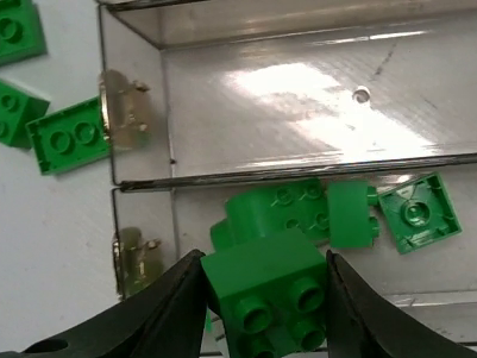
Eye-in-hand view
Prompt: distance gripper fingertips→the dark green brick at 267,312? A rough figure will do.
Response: About 0.03 metres straight-line.

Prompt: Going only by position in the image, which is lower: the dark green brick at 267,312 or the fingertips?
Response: In the image, the dark green brick at 267,312 appears lower than the fingertips.

